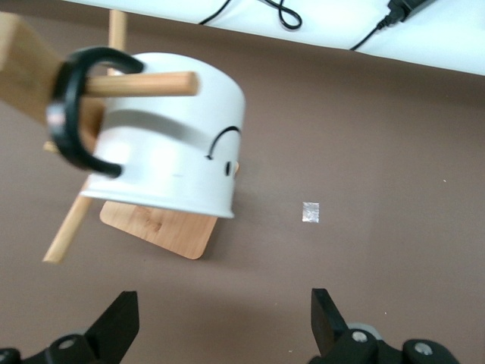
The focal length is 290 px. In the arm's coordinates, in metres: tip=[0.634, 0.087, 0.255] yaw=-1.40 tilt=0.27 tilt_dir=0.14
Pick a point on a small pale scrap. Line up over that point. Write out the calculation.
Small pale scrap: at (311, 208)
Spot straight below the gripper: (237, 262)
Offset right in the picture ≈ 0.112 m
Offset up in the picture ≈ 0.076 m
Picture right, in the arm's axes = (cos(yaw), sin(yaw)) = (cos(-1.40), sin(-1.40)) = (0.170, -0.985)
Picture up, in the arm's axes = (-sin(yaw), cos(yaw)) = (0.985, 0.170)
Move = offset right * picture right + offset up * picture up = 0.112 * (0.170, -0.985) + 0.076 * (0.985, 0.170) = (0.094, -0.097) m
New position = tip + move = (0.634, 0.087) + (0.094, -0.097) = (0.728, -0.010) m
Length of the move = sqrt(0.094^2 + (-0.097)^2) = 0.135 m
Lined up to begin with (within 0.02 m)? 0.135 >= 0.02, so no
